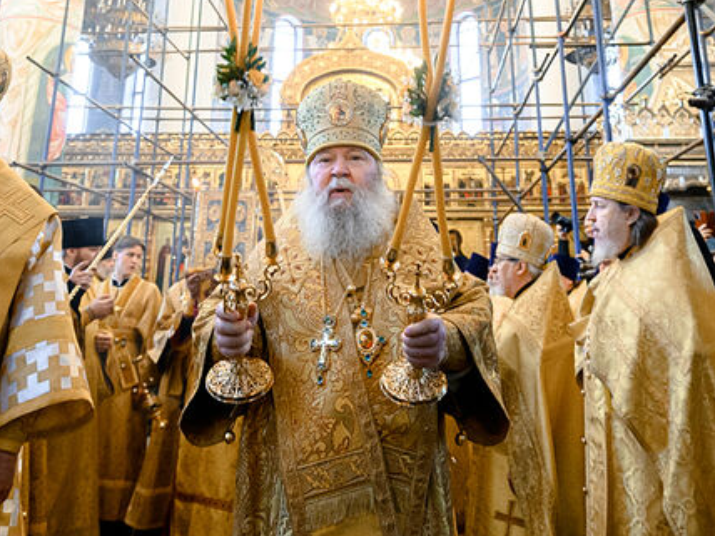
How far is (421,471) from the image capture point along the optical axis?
1.92 m

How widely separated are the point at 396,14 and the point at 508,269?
11326mm

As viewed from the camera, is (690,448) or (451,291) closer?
(451,291)

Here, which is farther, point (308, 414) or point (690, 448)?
point (690, 448)

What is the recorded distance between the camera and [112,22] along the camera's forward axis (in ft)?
56.1

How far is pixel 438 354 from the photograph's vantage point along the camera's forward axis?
1.66 metres

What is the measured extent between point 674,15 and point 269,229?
41.6ft

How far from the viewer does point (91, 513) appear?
3.56m

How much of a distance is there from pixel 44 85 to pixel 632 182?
9.19m

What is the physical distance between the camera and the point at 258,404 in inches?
77.4

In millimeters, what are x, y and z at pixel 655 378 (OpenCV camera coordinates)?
(1140, 424, 2543)

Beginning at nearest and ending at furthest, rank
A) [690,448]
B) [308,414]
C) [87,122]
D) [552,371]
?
[308,414], [690,448], [552,371], [87,122]

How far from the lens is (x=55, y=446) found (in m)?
3.39

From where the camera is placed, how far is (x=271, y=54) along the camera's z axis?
742 inches

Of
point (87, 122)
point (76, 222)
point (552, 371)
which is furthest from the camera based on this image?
point (87, 122)

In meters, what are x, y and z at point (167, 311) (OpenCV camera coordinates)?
(-1.63, 0.36, 4.95)

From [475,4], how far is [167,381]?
21399mm

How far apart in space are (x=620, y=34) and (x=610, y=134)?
844cm

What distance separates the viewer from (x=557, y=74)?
15069 millimetres

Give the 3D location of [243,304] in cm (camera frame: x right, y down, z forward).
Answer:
(-31, 9, 157)

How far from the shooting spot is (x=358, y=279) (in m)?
2.08

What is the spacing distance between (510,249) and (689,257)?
1.30 m

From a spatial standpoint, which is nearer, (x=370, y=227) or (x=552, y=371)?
(x=370, y=227)
